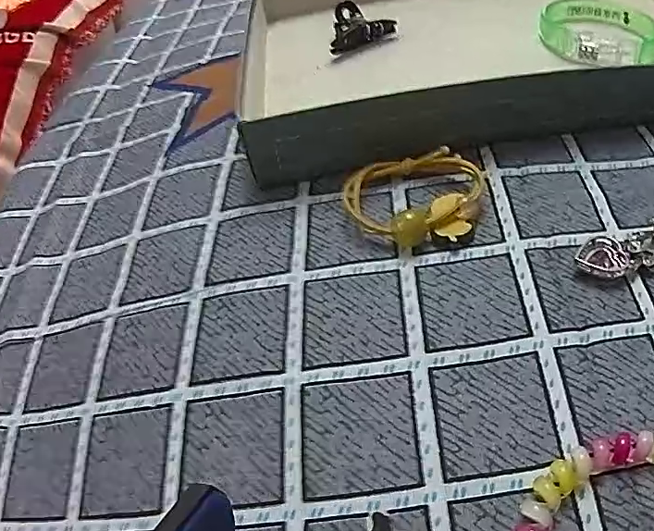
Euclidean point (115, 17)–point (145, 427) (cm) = 140
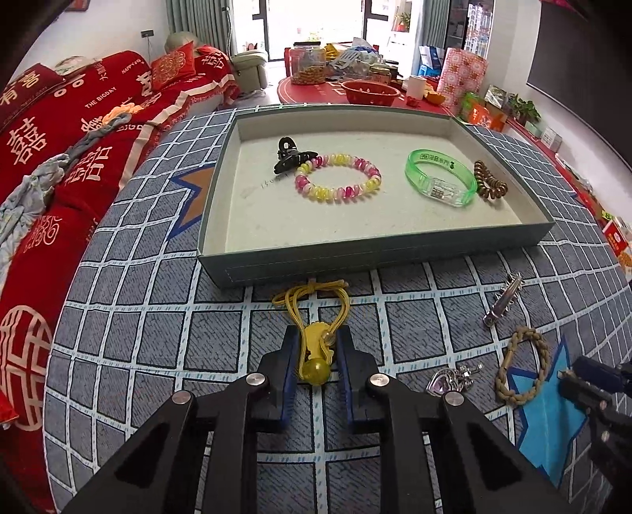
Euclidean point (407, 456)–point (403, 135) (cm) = 32
